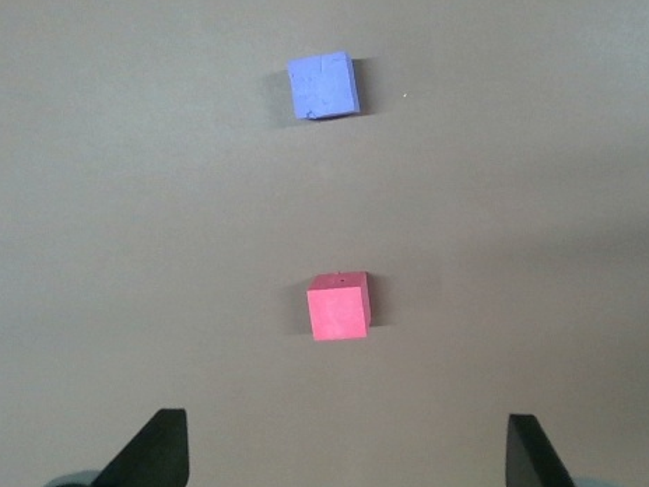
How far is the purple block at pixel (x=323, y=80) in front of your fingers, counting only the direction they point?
40.0 cm

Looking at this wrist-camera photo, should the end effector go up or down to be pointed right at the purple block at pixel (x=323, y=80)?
up

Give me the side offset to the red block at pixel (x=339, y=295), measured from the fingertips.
left: 3.7 cm

